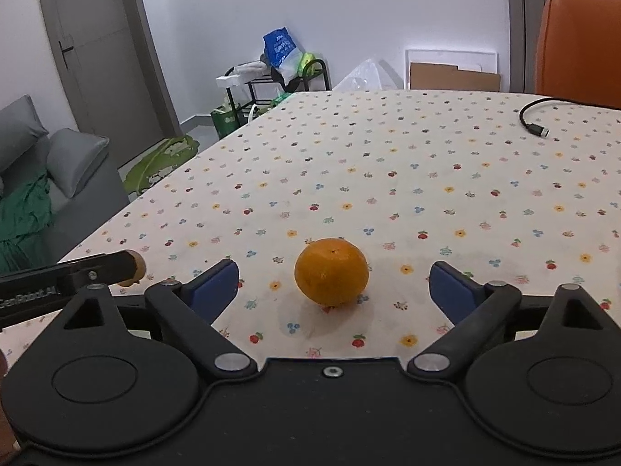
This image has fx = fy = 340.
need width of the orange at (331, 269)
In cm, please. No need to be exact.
4
